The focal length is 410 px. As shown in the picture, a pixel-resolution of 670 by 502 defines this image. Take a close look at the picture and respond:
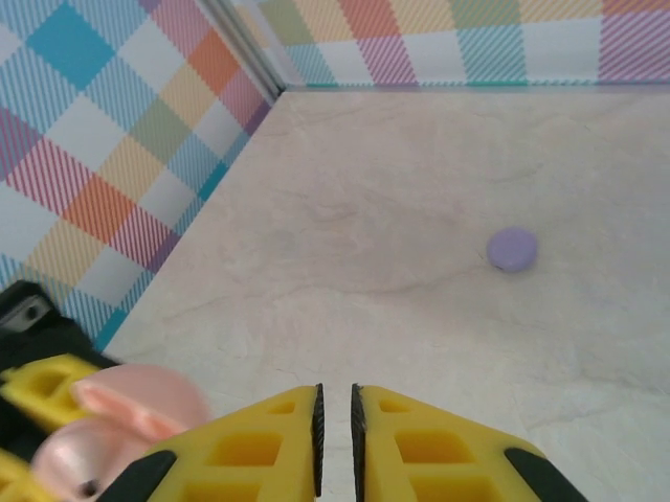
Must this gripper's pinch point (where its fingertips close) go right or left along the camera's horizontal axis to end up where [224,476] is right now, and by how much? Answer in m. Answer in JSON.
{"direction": "left", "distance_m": 0.016}

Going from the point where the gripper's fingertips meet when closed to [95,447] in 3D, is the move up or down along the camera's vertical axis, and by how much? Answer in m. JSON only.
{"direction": "down", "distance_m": 0.022}

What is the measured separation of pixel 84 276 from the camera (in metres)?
0.692

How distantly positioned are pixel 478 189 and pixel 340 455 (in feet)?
1.144

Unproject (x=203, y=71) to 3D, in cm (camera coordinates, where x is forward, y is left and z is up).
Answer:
(77.3, 23.9, 34.2)

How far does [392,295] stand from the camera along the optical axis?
19.33 inches

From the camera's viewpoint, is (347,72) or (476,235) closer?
(476,235)

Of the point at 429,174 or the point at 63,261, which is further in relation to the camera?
the point at 63,261

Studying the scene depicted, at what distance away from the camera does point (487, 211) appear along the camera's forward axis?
491 mm

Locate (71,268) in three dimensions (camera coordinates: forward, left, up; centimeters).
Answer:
(67.4, 42.7, -2.6)

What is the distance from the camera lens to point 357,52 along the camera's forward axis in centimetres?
69.5

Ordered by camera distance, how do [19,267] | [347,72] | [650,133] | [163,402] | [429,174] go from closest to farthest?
[163,402] → [650,133] → [429,174] → [19,267] → [347,72]

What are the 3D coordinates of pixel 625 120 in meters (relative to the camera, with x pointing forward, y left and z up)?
(0.469, -0.340, 0.152)

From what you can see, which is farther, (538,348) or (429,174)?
(429,174)

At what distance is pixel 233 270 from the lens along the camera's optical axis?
0.639 meters

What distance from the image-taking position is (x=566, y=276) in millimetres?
412

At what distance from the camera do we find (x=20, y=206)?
1.967 feet

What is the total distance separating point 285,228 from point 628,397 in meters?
0.462

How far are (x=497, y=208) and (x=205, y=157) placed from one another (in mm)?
575

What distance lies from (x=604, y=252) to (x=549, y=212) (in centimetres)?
7.2

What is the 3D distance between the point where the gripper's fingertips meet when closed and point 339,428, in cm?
37.7

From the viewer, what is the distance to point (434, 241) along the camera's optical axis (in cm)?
50.3

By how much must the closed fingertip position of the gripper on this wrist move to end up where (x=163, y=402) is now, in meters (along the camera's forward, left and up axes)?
(0.025, 0.049, -0.008)

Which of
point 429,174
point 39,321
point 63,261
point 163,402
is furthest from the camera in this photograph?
point 63,261

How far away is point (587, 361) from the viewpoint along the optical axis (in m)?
0.367

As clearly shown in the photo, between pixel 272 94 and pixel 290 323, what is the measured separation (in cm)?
57.0

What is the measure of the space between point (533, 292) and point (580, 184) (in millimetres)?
141
